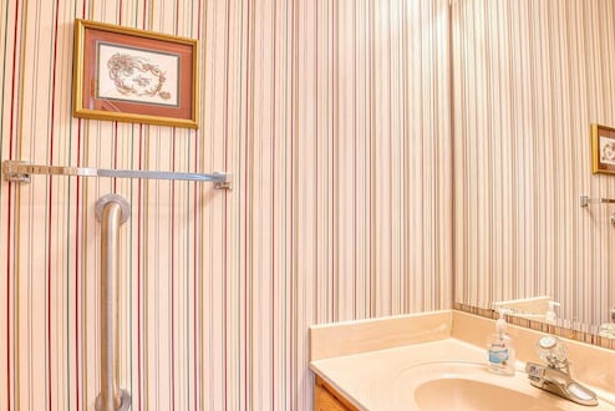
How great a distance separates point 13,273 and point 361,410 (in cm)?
82

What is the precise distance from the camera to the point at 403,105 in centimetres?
118

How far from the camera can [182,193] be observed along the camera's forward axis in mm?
911

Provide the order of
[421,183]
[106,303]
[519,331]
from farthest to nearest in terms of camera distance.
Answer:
1. [421,183]
2. [519,331]
3. [106,303]

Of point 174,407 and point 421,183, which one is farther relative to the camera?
point 421,183

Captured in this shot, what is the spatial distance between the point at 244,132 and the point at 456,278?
2.86ft

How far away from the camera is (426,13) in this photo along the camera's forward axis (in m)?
1.24

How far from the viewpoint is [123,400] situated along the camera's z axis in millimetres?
822

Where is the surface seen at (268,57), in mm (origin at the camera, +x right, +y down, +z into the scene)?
(-108, -414, 1023)

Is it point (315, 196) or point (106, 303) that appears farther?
point (315, 196)

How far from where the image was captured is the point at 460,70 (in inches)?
49.0

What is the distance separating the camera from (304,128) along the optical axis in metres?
1.04

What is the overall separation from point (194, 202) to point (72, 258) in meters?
0.30

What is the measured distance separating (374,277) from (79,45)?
3.19ft

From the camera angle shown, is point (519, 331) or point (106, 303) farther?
point (519, 331)

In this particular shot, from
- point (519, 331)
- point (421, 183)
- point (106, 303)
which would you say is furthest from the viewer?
point (421, 183)

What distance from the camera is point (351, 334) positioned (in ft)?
3.43

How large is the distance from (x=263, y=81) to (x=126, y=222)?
52 centimetres

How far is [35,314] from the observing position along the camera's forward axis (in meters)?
0.79

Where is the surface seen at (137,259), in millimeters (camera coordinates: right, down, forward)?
(-412, 134, 864)

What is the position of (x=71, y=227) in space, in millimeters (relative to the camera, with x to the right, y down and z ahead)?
(-537, 52, 821)

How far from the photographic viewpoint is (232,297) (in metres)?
0.93

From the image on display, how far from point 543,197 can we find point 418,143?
1.34 ft
